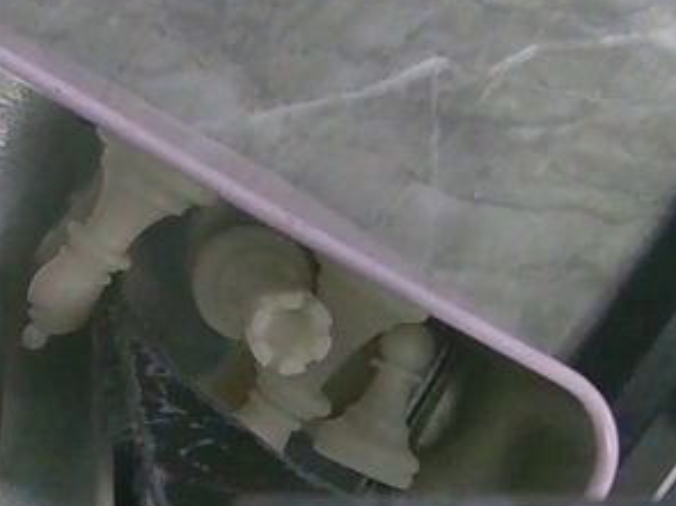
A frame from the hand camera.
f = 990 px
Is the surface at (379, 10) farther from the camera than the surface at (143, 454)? Yes.
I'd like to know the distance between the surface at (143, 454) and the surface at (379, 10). 91 millimetres.
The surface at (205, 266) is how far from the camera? 145 millimetres.
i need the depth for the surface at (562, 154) 168 millimetres.
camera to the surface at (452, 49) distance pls 160 millimetres.
